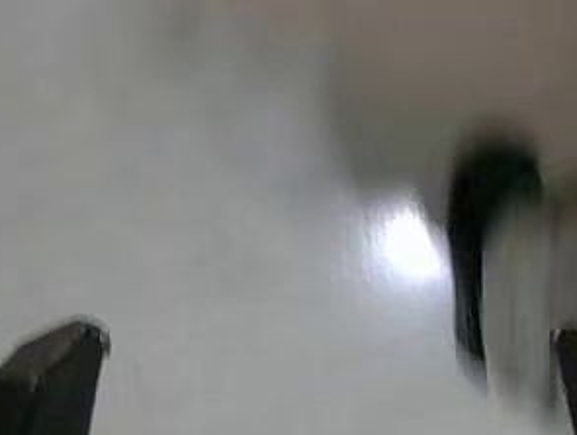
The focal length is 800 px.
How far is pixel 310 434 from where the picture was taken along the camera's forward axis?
0.650 meters

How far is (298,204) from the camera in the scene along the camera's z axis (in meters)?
0.595

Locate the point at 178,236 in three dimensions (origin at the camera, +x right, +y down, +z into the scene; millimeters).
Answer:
(-83, 14, 603)

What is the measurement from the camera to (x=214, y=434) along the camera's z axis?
65.4cm

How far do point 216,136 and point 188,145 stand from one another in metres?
0.022

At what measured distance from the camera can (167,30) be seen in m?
0.569

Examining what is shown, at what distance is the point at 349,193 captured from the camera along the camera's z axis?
590 millimetres

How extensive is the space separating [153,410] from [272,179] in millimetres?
220

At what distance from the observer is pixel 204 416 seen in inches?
25.57

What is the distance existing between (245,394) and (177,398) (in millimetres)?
57

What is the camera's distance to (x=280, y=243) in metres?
0.604

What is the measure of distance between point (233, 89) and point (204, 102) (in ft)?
0.078

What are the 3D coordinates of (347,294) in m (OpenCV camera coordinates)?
(0.045, 0.059, 0.611)

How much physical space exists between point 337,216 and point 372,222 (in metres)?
0.027

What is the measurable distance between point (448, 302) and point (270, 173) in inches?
6.54

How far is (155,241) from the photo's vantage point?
0.605 metres

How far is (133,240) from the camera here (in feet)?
1.982

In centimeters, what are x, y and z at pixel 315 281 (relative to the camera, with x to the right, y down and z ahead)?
(2.1, 4.9, 61.0)
